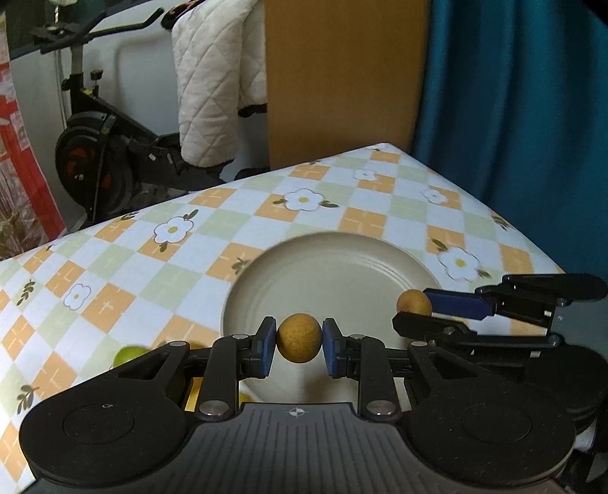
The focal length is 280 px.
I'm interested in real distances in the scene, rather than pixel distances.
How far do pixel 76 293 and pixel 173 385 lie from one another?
32.2 centimetres

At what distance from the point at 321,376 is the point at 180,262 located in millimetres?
206

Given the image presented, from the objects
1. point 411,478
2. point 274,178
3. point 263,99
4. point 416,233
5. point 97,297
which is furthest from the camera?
point 263,99

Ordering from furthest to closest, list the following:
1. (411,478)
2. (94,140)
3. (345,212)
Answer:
(94,140)
(345,212)
(411,478)

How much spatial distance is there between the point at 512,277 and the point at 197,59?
0.743 metres

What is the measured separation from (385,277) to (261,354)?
210 mm

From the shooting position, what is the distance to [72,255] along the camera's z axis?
0.328 metres

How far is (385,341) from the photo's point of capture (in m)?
0.238

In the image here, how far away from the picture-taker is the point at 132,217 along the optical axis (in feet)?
1.260

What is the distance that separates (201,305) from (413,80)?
0.552 m

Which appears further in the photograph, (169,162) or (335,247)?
(169,162)

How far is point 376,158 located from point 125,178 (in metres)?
0.986

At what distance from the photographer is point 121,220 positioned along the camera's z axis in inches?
14.98

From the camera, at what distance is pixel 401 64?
1.423 feet

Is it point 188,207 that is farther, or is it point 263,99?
point 263,99

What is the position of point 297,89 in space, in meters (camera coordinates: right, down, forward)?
(-0.001, -0.334, 0.495)

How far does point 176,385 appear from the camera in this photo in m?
0.073

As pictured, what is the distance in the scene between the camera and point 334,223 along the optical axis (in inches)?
14.03

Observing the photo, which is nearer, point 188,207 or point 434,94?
point 188,207

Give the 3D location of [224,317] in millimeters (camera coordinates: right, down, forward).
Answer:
(-63, 51, 234)

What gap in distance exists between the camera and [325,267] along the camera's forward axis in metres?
0.296

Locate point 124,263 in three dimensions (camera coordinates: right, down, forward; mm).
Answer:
(-221, 7, 316)

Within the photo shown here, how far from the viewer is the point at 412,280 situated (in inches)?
10.57
